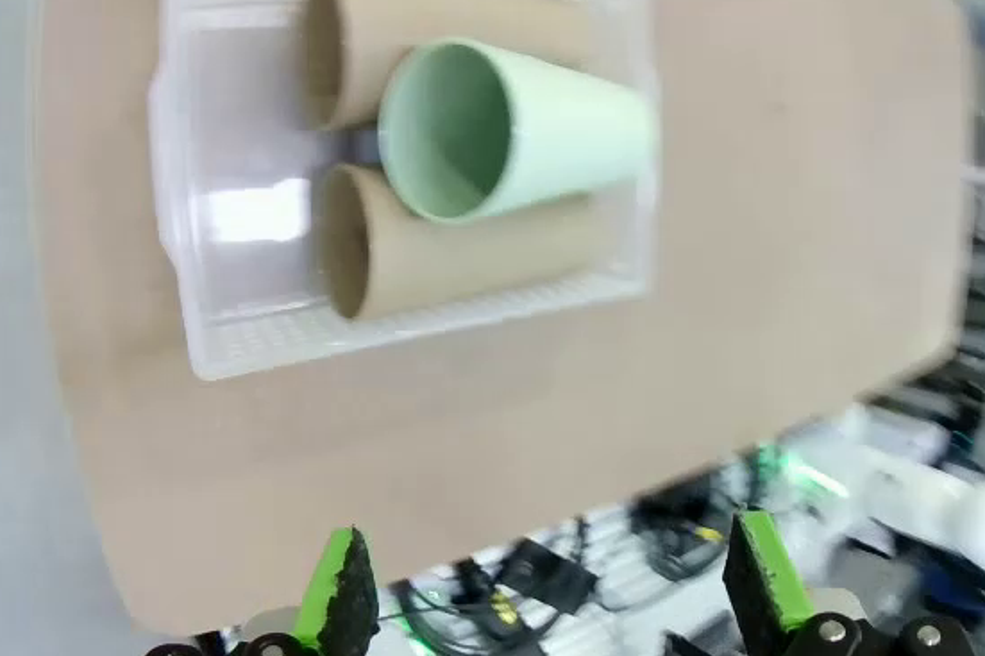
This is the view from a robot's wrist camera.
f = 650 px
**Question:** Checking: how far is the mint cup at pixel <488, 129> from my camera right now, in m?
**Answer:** 0.337 metres.

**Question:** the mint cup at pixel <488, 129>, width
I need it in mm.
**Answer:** 70 millimetres.

